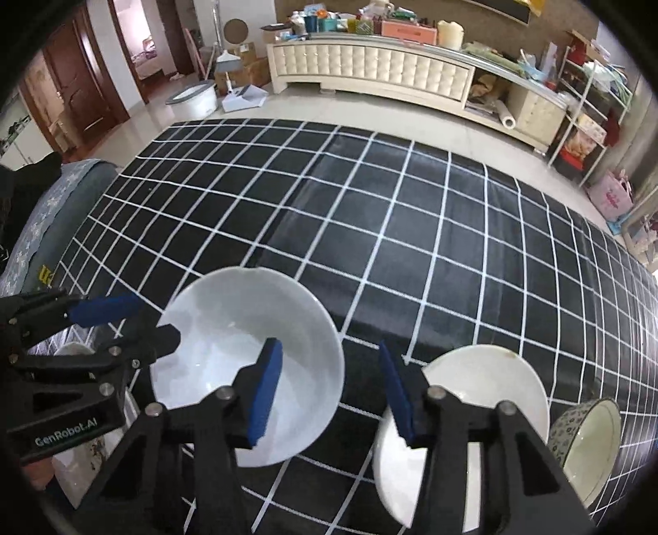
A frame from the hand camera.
Prompt: At what distance from the camera does the surface at x=339, y=257 appear?
a. 205 millimetres
b. 123 millimetres
Response: a

Prompt: Between the surface at x=239, y=143 and the surface at x=323, y=266, which is at greater depth?
a. the surface at x=239, y=143
b. the surface at x=323, y=266
Response: a

Prompt: Find the real distance, not the image one, between the surface at x=239, y=143 and the surface at x=356, y=248.
a. 365 millimetres
b. 579 millimetres
c. 920 millimetres
d. 230 millimetres
Response: d

